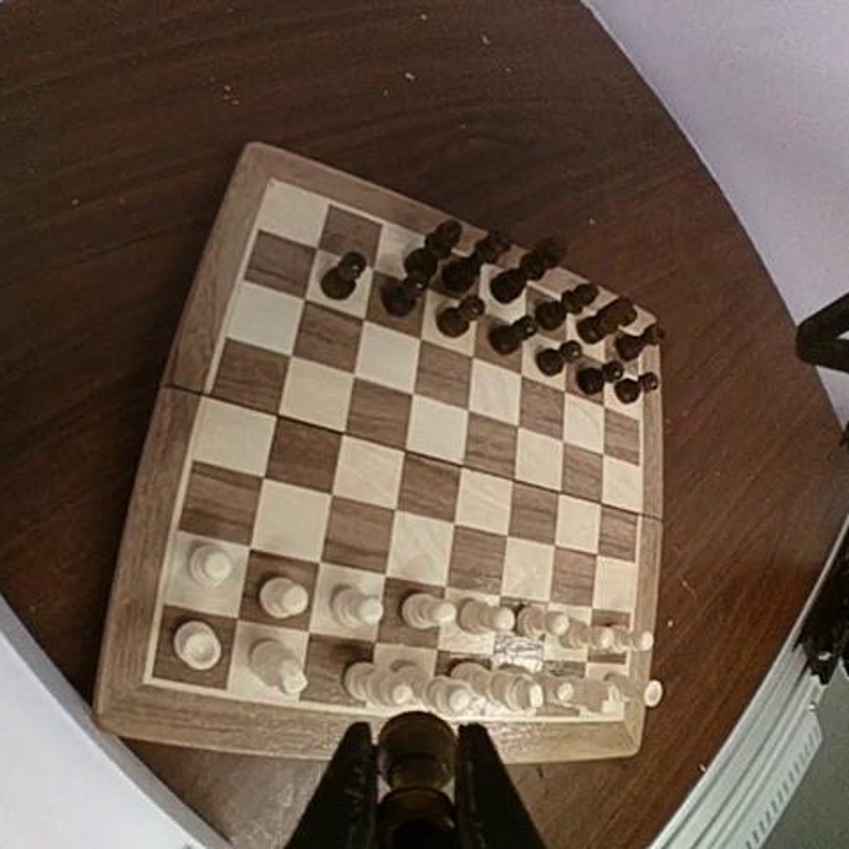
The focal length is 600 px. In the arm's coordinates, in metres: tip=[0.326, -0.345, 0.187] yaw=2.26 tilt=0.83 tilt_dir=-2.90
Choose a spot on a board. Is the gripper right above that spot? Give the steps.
Board: pixel (336, 443)
Going straight down, the gripper lands at: (407, 746)
Gap right in the image ≈ 0.030 m, ignoring height (the point only appears left of the landing spot because of the viewpoint)
Gap up in the image ≈ 0.100 m
Image right, in the arm's axes = (cos(yaw), sin(yaw)) = (cos(2.26), sin(2.26)) = (-0.636, 0.772)
Image up, in the arm's axes = (-sin(yaw), cos(yaw)) = (-0.772, -0.636)
Move = gap right × image right + gap up × image up = 0.030 × (-0.636, 0.772) + 0.100 × (-0.772, -0.636) = (-0.096, -0.040) m
Target = tip + move = (0.326, -0.345) + (-0.096, -0.040) = (0.230, -0.385) m
Length of the move = √((-0.096)² + (-0.040)²) = 0.104 m
Lined up (within 0.02 m)? 0.104 ≥ 0.02, so no
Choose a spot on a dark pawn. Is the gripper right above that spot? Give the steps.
Dark pawn: pixel (336, 283)
Going straight down, the gripper lands at: (407, 746)
Gap right in the image ≈ 0.022 m, ignoring height (the point only appears left of the landing spot because of the viewpoint)
Gap up in the image ≈ 0.173 m
Image right, in the arm's axes = (cos(yaw), sin(yaw)) = (cos(2.26), sin(2.26)) = (-0.636, 0.772)
Image up, in the arm's axes = (-sin(yaw), cos(yaw)) = (-0.772, -0.636)
Move = gap right × image right + gap up × image up = 0.022 × (-0.636, 0.772) + 0.173 × (-0.772, -0.636) = (-0.148, -0.093) m
Target = tip + move = (0.326, -0.345) + (-0.148, -0.093) = (0.178, -0.438) m
Length of the move = √((-0.148)² + (-0.093)²) = 0.175 m
Lined up (within 0.02 m)? 0.175 ≥ 0.02, so no
